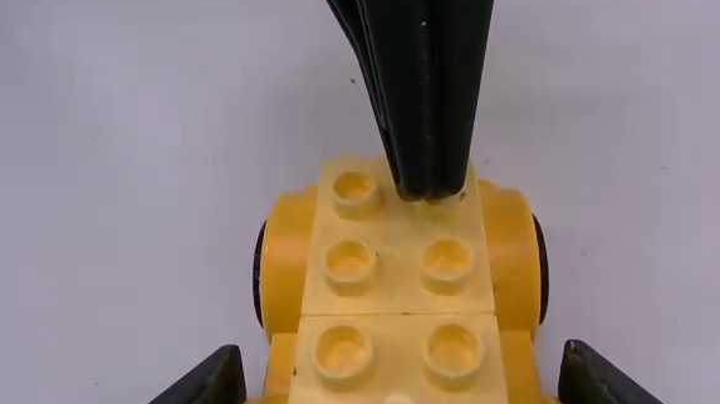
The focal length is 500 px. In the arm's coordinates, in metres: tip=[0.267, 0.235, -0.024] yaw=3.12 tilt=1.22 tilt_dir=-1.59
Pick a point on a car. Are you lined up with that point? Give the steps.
Car: at (293, 256)
Spot straight below the gripper: (404, 371)
Offset right in the image: about -0.021 m
Offset up in the image: about 0.016 m
Image right, in the arm's axes = (cos(yaw), sin(yaw)) = (cos(3.12), sin(3.12)) = (-1.000, 0.022)
Image up, in the arm's axes = (-sin(yaw), cos(yaw)) = (-0.022, -1.000)
Move = offset right * image right + offset up * image up = -0.021 * (-1.000, 0.022) + 0.016 * (-0.022, -1.000) = (0.021, -0.016) m
Target = tip + move = (0.267, 0.235) + (0.021, -0.016) = (0.288, 0.219) m
Distance to move = sqrt(0.021^2 + (-0.016)^2) = 0.026 m
Lined up (within 0.02 m)? 0.026 >= 0.02, so no
